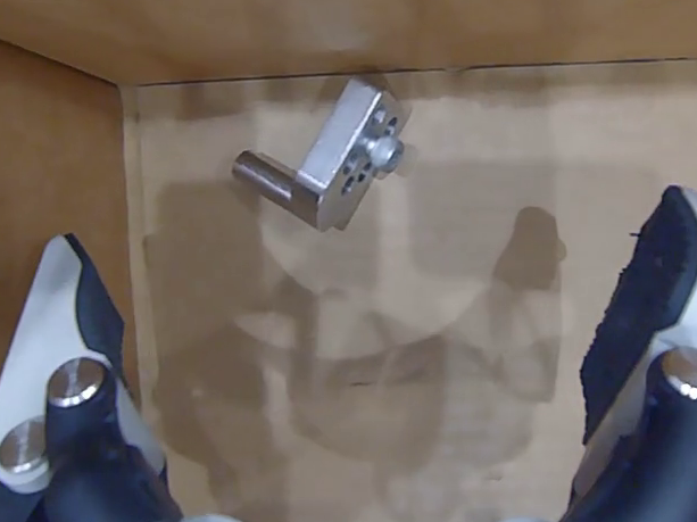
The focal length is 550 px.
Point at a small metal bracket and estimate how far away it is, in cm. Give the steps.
Location: (328, 160)
Edge pixels: (278, 205), (382, 87)
Apparent size = √((382 - 278)² + (205 - 87)²) = 157 px
Physical size ≈ 4.4 cm
Depth = focal length × physical size / apparent size = 550 × 4.4 / 157 = 15.4 cm
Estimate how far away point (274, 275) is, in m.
0.17
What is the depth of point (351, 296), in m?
0.17
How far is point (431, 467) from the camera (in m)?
0.17
